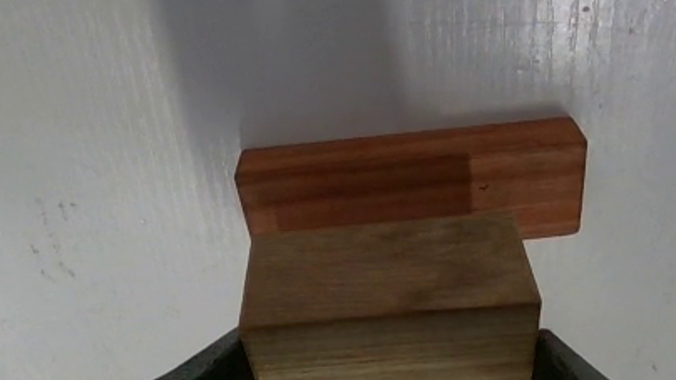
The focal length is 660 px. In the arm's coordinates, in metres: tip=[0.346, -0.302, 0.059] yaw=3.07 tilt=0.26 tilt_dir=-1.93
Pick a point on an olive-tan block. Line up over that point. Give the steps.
Olive-tan block: pixel (392, 315)
Going straight down, the gripper lands at: (396, 338)
Gap right in the image ≈ 0.000 m
Gap up in the image ≈ 0.020 m
Image right, in the arm's axes = (cos(yaw), sin(yaw)) = (cos(3.07), sin(3.07)) = (-0.997, 0.072)
Image up, in the arm's axes = (-sin(yaw), cos(yaw)) = (-0.072, -0.997)
Move = gap right * image right + gap up * image up = 0.000 * (-0.997, 0.072) + 0.020 * (-0.072, -0.997) = (-0.001, -0.020) m
Goal = tip + move = (0.346, -0.302) + (-0.001, -0.020) = (0.345, -0.322) m
Length of the move = sqrt((-0.001)^2 + (-0.020)^2) = 0.02002 m
Lined up to begin with (within 0.02 m)? 0.02002 >= 0.02, so no
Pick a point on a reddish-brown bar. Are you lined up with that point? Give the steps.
Reddish-brown bar: pixel (412, 176)
Going straight down, the gripper lands at: (396, 338)
Gap right in the image ≈ 0.005 m
Gap up in the image ≈ 0.021 m
Image right, in the arm's axes = (cos(yaw), sin(yaw)) = (cos(3.07), sin(3.07)) = (-0.997, 0.072)
Image up, in the arm's axes = (-sin(yaw), cos(yaw)) = (-0.072, -0.997)
Move = gap right * image right + gap up * image up = 0.005 * (-0.997, 0.072) + 0.021 * (-0.072, -0.997) = (-0.006, -0.021) m
Goal = tip + move = (0.346, -0.302) + (-0.006, -0.021) = (0.340, -0.323) m
Length of the move = sqrt((-0.006)^2 + (-0.021)^2) = 0.022 m
Lined up (within 0.02 m)? 0.022 >= 0.02, so no
